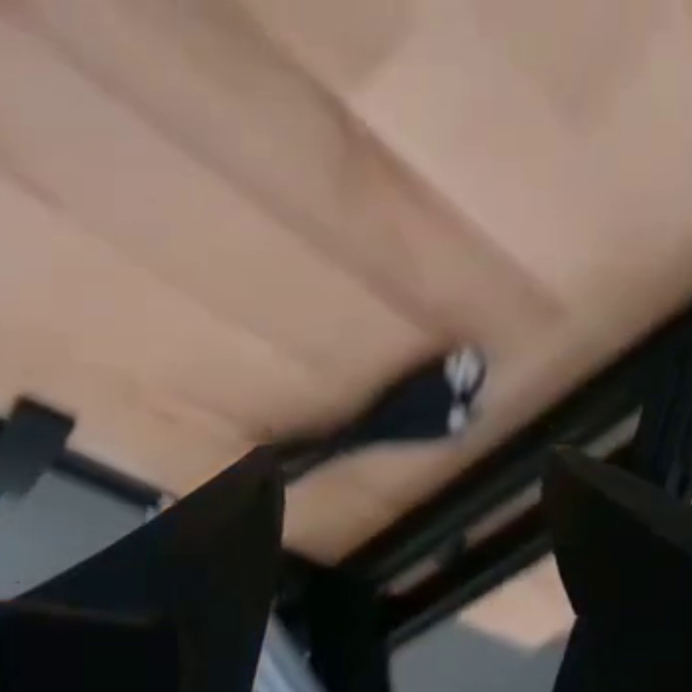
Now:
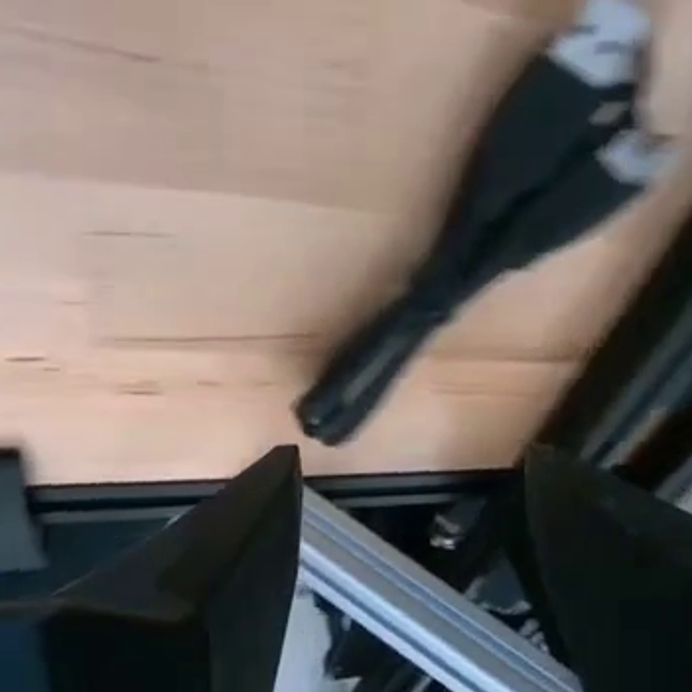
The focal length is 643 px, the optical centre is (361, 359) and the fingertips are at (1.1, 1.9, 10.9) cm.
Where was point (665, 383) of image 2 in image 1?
[440, 542]
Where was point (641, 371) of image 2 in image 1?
[430, 527]
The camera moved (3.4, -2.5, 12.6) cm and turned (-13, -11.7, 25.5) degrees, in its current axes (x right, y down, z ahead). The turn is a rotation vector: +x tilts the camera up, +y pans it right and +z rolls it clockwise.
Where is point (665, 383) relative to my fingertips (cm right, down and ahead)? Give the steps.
Same point in image 1: (440, 542)
Lens distortion: small
Without the rotation = (440, 542) rotated by (13, 11.7, -25.5) degrees = (612, 320)
Shift in y = 320 - 383 = -63 px
Pixels from centre = 320 - 359 = -39 px
Depth = (focal length * move down - pixels from centre * move ahead) / shift = (643 * (-2.5) - (-39) * 12.6) / (-63) = (-1607.5 - (-491.4)) / (-63) = -1116.1 / (-63) = 17.7 cm
Right of the camera = (x - centre x) * depth / focal length = (665 - 361) * 17.7 / 643 = 8.4 cm
Down from the camera = (y - centre y) * depth / focal length = (383 - 359) * 17.7 / 643 = 0.7 cm
Offset = (right, down, depth) - fingertips = (8.4, 0.7, 17.7) - (1.1, 1.9, 10.9) = (7.3, -1.2, 6.8) cm
If I closed now, would that point be between the fingertips? no
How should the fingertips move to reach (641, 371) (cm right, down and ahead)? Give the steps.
Same point in image 1: (430, 527)
Lens distortion: small
Without the rotation = (430, 527) rotated by (13, 11.7, -25.5) degrees = (597, 310)
Shift in y = 310 - 371 = -61 px
Pixels from centre = 310 - 359 = -49 px
Depth = (focal length * move down - pixels from centre * move ahead) / shift = (643 * (-2.5) - (-49) * 12.6) / (-61) = (-1607.5 - (-617.4)) / (-61) = -990.1 / (-61) = 16.2 cm
Right of the camera = (x - centre x) * depth / focal length = (641 - 361) * 16.2 / 643 = 7.1 cm
Down from the camera = (y - centre y) * depth / focal length = (371 - 359) * 16.2 / 643 = 0.3 cm
Offset = (right, down, depth) - fingertips = (7.1, 0.3, 16.2) - (1.1, 1.9, 10.9) = (6.0, -1.6, 5.3) cm
If I closed now, would that point be between the fingertips? no
